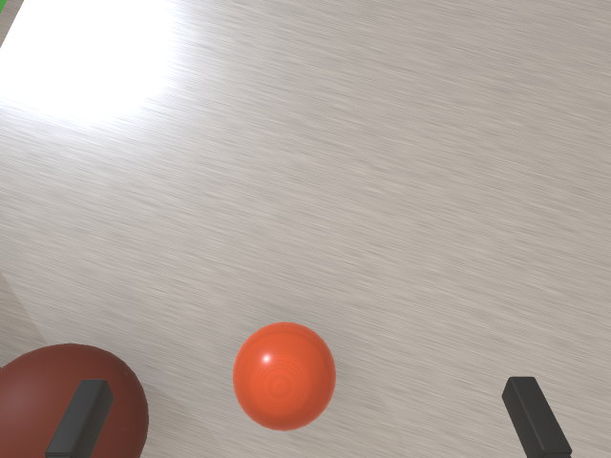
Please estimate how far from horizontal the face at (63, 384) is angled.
50 degrees
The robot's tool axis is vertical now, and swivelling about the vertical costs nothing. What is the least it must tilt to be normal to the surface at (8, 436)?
13 degrees
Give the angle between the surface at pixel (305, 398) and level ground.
30 degrees
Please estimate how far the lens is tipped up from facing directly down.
7 degrees
